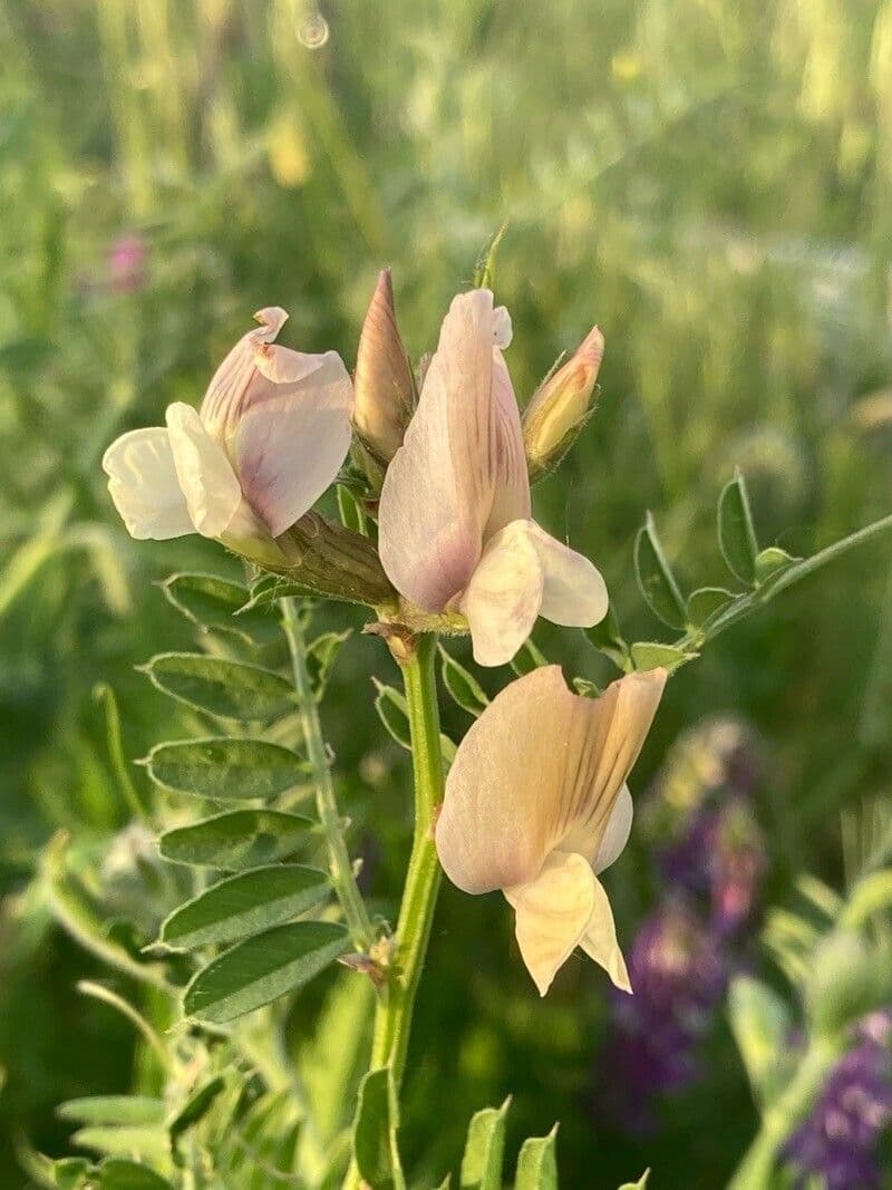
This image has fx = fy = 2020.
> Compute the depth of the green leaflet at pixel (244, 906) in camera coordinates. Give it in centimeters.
14.6 cm
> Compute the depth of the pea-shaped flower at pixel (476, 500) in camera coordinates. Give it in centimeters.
12.8 cm
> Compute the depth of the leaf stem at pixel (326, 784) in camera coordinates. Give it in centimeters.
15.7 cm
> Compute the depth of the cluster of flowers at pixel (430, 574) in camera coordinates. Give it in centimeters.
12.8 cm
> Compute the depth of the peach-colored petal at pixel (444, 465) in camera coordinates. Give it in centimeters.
12.6 cm
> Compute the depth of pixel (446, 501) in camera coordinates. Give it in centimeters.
12.7 cm
